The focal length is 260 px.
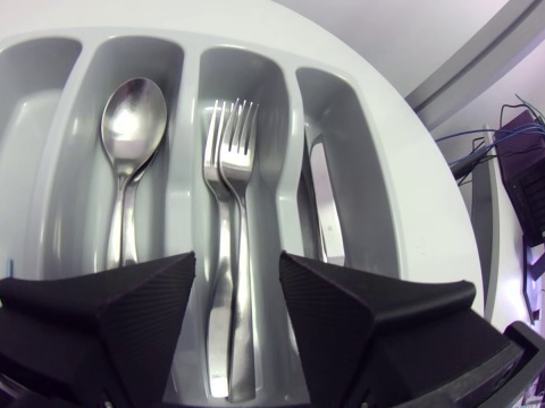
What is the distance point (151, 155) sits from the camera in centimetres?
14.6

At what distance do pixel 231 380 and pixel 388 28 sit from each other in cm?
64.2

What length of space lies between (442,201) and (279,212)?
0.267 metres

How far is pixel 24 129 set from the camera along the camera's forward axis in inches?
4.57

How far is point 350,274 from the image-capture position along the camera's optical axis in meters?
0.085

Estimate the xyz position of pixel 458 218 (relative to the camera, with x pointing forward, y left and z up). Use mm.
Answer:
(307, -273, -24)

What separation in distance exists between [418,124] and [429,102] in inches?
2.14

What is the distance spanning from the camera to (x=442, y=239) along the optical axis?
0.268m

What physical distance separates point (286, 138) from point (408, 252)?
0.174m

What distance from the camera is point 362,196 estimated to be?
180 millimetres

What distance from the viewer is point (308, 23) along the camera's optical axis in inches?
12.56

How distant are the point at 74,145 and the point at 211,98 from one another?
4.13 inches

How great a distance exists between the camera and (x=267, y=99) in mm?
168

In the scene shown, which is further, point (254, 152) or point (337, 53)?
point (337, 53)

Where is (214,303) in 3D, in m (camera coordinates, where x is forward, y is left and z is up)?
(0.136, 0.032, -0.057)

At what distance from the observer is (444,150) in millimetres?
756

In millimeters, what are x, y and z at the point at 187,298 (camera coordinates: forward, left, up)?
(113, 39, -46)

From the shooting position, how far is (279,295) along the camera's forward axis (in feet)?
0.472

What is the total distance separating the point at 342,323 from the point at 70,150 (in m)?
0.136

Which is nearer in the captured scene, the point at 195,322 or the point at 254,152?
the point at 195,322

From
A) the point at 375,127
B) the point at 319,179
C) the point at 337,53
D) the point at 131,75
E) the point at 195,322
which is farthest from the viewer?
the point at 337,53

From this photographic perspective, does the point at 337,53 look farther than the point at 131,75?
Yes

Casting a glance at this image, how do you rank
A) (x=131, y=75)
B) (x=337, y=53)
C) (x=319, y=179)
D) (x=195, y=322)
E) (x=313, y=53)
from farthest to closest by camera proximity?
(x=337, y=53) > (x=313, y=53) > (x=319, y=179) > (x=131, y=75) > (x=195, y=322)
